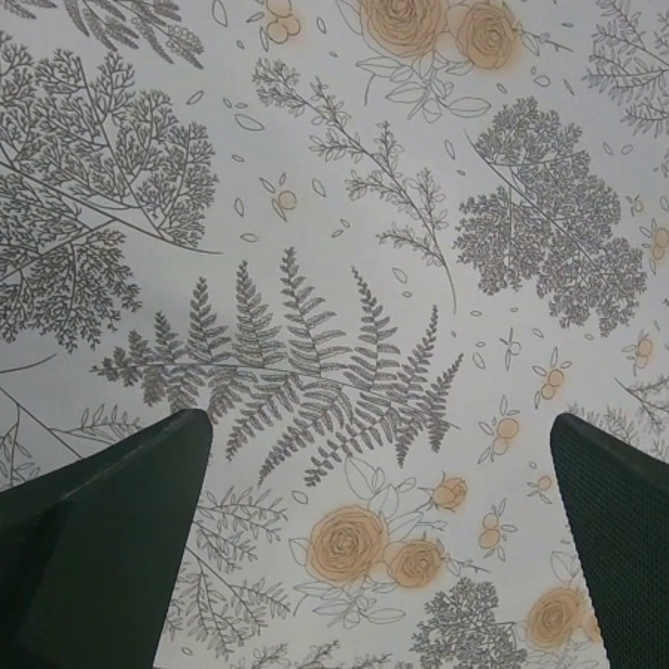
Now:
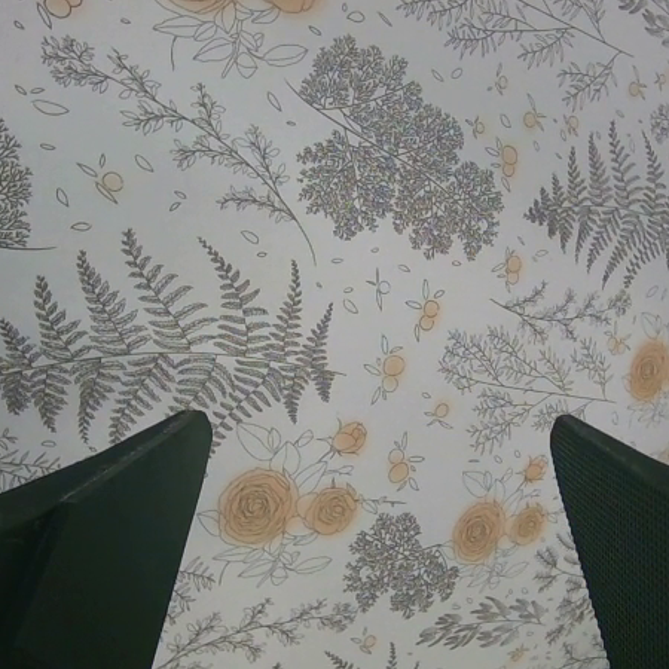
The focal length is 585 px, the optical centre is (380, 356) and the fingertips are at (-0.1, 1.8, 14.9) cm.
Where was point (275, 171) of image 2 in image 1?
[437, 216]
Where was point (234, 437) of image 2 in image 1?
[341, 470]
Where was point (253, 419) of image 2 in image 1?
[363, 456]
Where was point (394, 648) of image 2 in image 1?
out of view
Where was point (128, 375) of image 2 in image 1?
[258, 388]
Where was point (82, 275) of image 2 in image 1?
[239, 284]
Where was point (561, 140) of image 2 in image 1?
out of view
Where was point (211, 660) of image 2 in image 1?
out of view
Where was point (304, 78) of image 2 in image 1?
[482, 131]
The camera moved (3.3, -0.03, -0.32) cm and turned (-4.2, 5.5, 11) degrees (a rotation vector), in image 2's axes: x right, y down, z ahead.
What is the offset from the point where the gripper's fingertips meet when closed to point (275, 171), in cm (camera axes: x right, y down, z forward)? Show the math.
Match in image 1: (437, 216)
Lens distortion: small
With the camera's turn undone = (437, 216) rotated by (4.2, -5.5, -11) degrees = (349, 167)
Disparity in x = 349 - 275 = 74 px
Pixels from centre = 349 - 380 = -31 px
Depth = (focal length * move right - pixels from centre * move ahead) / disparity = (585 * 3.3 - (-31) * (-0.32)) / 74 = (1930.5 - 9.92) / 74 = 1920.58 / 74 = 26.0 cm
Right of the camera = (x - centre x) * depth / focal length = (275 - 380) * 26.0 / 585 = -4.7 cm
Down from the camera = (y - centre y) * depth / focal length = (171 - 356) * 26.0 / 585 = -8.2 cm
From the fingertips = (right, down, depth) - fingertips = (-4.7, -8.2, 26.0) - (-0.1, 1.8, 14.9) = (-4.6, -10.0, 11.1) cm
Is that point where the fingertips would close? no
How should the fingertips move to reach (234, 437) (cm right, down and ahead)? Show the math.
Match in image 1: (341, 470)
Lens distortion: small
With the camera's turn undone = (341, 470) rotated by (4.2, -5.5, -11) degrees = (304, 438)
Disparity in x = 304 - 234 = 70 px
Pixels from centre = 304 - 380 = -76 px
Depth = (focal length * move right - pixels from centre * move ahead) / disparity = (585 * 3.3 - (-76) * (-0.32)) / 70 = (1930.5 - 24.32) / 70 = 1906.18 / 70 = 27.2 cm
Right of the camera = (x - centre x) * depth / focal length = (234 - 380) * 27.2 / 585 = -6.8 cm
Down from the camera = (y - centre y) * depth / focal length = (437 - 356) * 27.2 / 585 = 3.8 cm
From the fingertips = (right, down, depth) - fingertips = (-6.8, 3.8, 27.2) - (-0.1, 1.8, 14.9) = (-6.7, 2.0, 12.3) cm
Is that point where the fingertips would close? no
